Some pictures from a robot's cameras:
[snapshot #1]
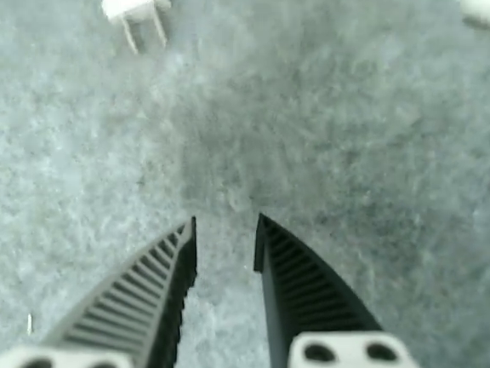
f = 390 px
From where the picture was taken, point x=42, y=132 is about five inches away.
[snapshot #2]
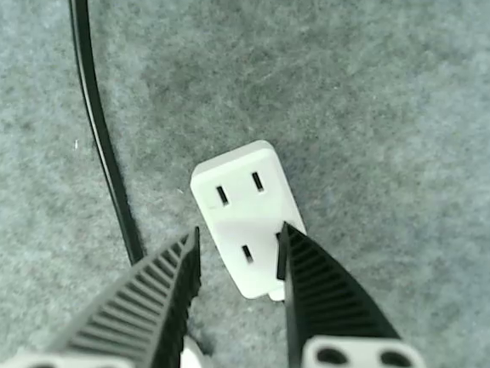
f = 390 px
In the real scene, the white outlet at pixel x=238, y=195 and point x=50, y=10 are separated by three inches, point to point.
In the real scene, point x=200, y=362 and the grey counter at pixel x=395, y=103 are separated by four inches, point to point.
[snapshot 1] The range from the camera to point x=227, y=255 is five inches.
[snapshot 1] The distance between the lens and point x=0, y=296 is six inches.
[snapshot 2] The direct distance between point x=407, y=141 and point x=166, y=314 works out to four inches.
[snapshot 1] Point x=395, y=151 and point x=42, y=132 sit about five inches from each other.
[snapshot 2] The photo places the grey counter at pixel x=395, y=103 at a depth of five inches.
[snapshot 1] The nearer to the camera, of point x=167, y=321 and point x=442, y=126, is point x=167, y=321.
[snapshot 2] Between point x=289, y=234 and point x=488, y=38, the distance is three inches.
